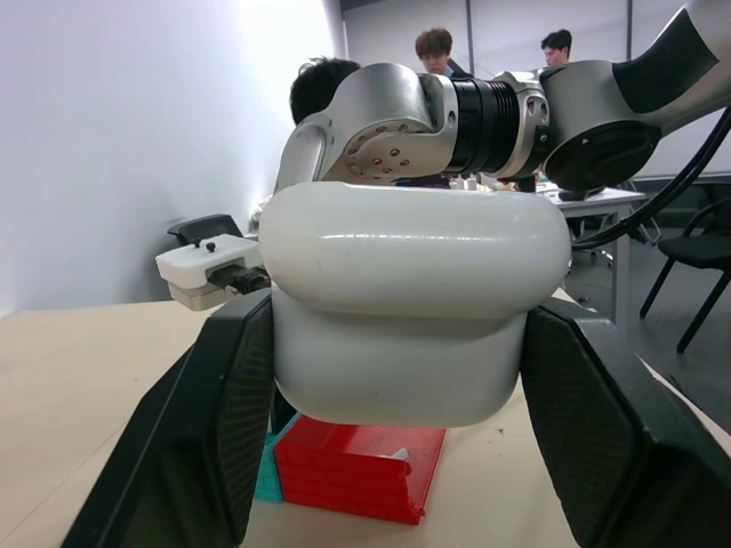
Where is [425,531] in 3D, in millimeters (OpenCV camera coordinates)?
(30, 125, 218)

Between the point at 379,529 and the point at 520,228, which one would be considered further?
the point at 379,529

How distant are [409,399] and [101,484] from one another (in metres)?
0.052

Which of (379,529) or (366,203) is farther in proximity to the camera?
(379,529)

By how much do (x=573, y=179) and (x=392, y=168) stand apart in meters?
0.121

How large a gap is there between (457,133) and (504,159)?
38 millimetres

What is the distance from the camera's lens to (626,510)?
0.062 meters

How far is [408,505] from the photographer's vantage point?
0.223m

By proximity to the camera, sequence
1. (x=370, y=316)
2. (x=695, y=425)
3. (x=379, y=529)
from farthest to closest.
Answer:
(x=379, y=529)
(x=370, y=316)
(x=695, y=425)

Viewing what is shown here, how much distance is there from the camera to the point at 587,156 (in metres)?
0.265

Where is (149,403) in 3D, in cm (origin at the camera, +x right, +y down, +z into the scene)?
(-3.0, 1.8, 6.3)

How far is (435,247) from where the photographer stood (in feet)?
0.243

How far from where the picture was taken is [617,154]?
0.865 ft

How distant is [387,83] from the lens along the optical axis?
22.9 centimetres

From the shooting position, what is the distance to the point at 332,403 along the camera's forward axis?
8.8 cm

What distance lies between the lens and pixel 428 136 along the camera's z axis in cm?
23.7

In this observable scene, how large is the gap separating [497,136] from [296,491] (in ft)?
0.747

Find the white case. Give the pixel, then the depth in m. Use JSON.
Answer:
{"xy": [414, 320], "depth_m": 0.083}
